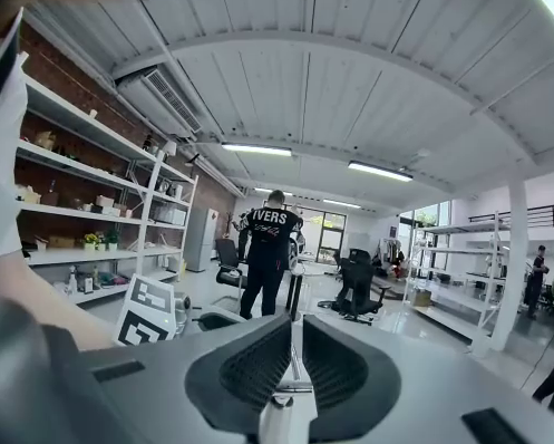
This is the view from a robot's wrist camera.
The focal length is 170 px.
The depth at point 433,338 is 1.58 m.
The distance between the camera and point 320,74 comes out to 1.46 m.
Between point 355,194 and point 269,98, the one more in the foreground is point 269,98.
The estimated depth of point 402,200 from the camera is 3.95 m.
From where the picture was taken, point 272,183 is about 4.64 m away.
In this image, the depth of point 236,307 is roughly 2.43 m.
